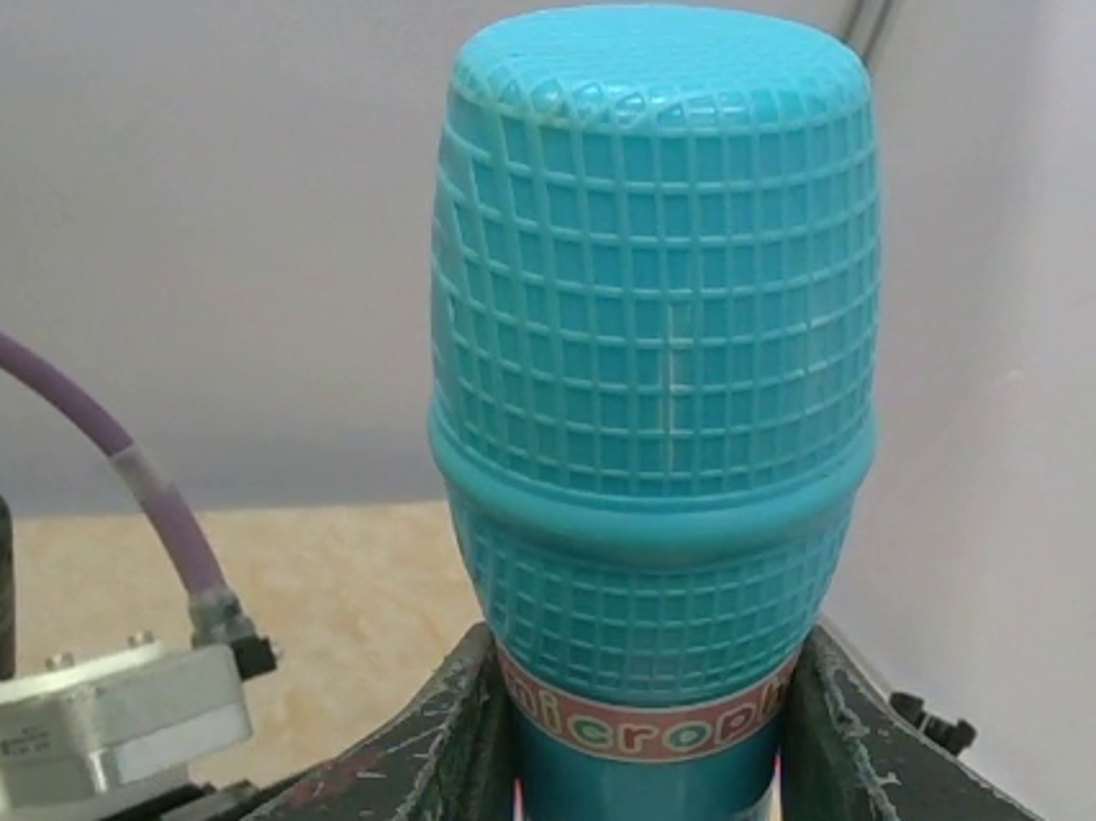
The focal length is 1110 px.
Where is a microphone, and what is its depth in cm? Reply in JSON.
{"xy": [655, 186], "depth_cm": 8.4}
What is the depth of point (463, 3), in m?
0.718
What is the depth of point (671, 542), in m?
0.097
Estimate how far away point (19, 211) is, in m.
0.652
